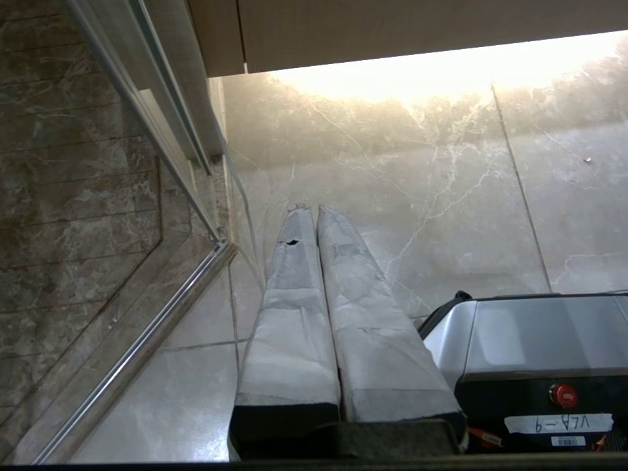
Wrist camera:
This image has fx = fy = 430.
> From where the camera stands, is the point at (x=73, y=430) or the point at (x=112, y=53) closer?
[A] the point at (x=73, y=430)
[B] the point at (x=112, y=53)
[B]
> Find which of the point at (x=444, y=91) and the point at (x=56, y=200) lies farther from the camera.
[A] the point at (x=444, y=91)
[B] the point at (x=56, y=200)
[A]
> Checking: how far is the point at (x=470, y=358) from my camera right now?
[A] 862 millimeters
[B] 539 millimeters
[B]
> The point at (x=467, y=57) is how far from the camera?
[A] 1515 millimeters
[B] 920 millimeters
[B]
> How far off is the point at (x=586, y=443) from whoever took this picture?
[A] 532 millimeters
[B] 308 millimeters
[A]
> Not the pixel distance, the real one: how far is the point at (x=56, y=200) from the point at (x=586, y=443)?
[A] 1754 millimeters
[B] 909 millimeters
[B]
> Work out how far the point at (x=112, y=53) is from the point at (x=467, y=57).
[A] 549 millimeters
[B] 816 millimeters
[B]
